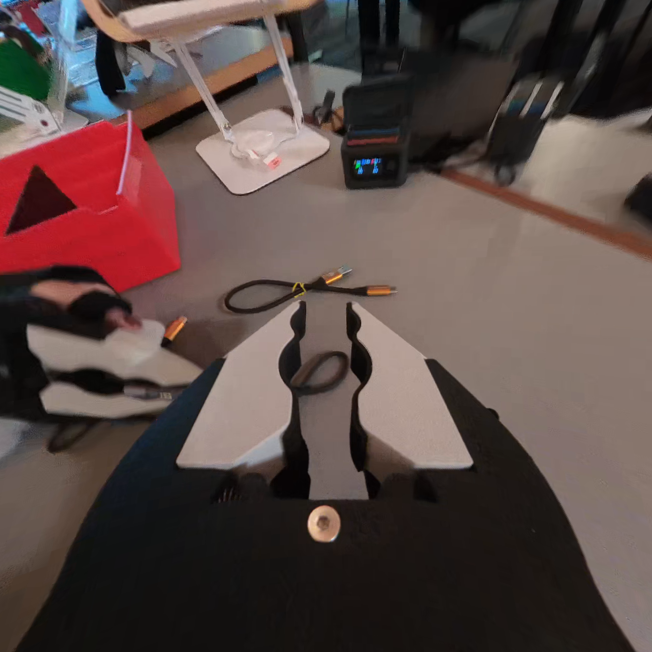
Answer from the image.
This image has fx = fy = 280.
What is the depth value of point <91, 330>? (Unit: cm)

Close to 16.5 cm.

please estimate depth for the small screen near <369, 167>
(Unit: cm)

Roughly 32.7 cm from the viewpoint.

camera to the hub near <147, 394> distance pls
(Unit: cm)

I'd say 18.4 cm.

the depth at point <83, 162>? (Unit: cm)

Close to 38.0 cm.

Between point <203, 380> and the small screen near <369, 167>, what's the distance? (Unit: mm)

325 mm or so.

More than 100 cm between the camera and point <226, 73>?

No

